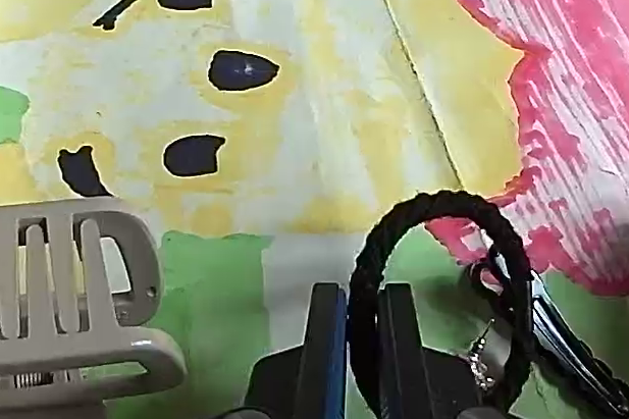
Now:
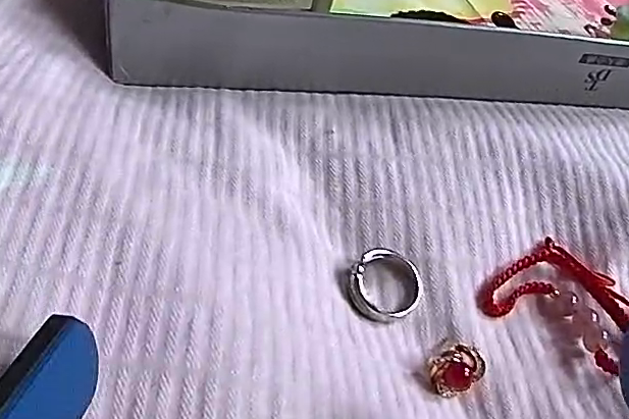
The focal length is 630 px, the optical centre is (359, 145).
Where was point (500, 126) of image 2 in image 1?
out of view
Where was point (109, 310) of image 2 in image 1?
out of view
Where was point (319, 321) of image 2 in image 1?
out of view
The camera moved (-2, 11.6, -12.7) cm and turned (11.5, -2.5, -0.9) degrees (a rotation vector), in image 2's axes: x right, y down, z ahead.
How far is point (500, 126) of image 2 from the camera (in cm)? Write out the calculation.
In image 1: out of view, so can't triangulate
Depth by eye ≈ 22.1 cm
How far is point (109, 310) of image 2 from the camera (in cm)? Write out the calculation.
In image 1: out of view, so can't triangulate
Depth by eye ≈ 12.8 cm
